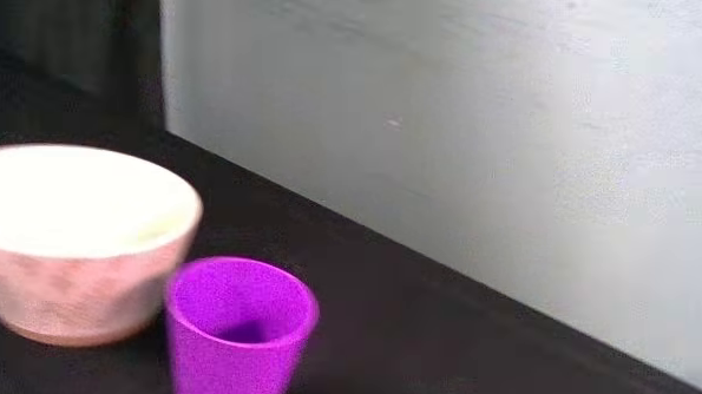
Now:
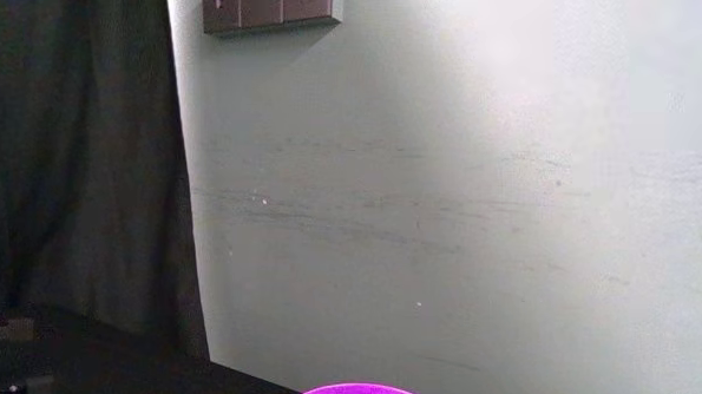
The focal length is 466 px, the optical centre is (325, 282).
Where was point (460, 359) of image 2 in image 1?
[420, 185]
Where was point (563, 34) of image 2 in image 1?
out of view
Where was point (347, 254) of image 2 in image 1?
[330, 53]
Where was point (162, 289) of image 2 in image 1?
[123, 57]
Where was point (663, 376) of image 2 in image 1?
[599, 229]
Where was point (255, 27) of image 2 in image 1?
out of view
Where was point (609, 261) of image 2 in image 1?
[591, 104]
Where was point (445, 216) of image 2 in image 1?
[442, 25]
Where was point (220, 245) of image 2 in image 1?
[193, 21]
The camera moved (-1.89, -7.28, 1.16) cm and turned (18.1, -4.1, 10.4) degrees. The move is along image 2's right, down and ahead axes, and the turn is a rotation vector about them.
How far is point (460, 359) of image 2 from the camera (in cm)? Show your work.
In image 1: (420, 185)
Lens distortion: small
Corrected for the turn = (420, 185) rotated by (-18.1, 4.1, -10.4) degrees = (447, 314)
Parallax in y = 314 - 359 = -45 px
Pixels from centre = 314 - 282 = 32 px
Depth = (focal length × move down - pixels from centre × move ahead) / parallax = (466 × (-7.28) - 32 × 1.16) / (-45) = (-3392.48 - 37.12) / (-45) = -3429.6 / (-45) = 76.2 cm
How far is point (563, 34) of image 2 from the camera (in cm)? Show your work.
In image 1: out of view, so can't triangulate
Estimated depth ≈ 58.9 cm
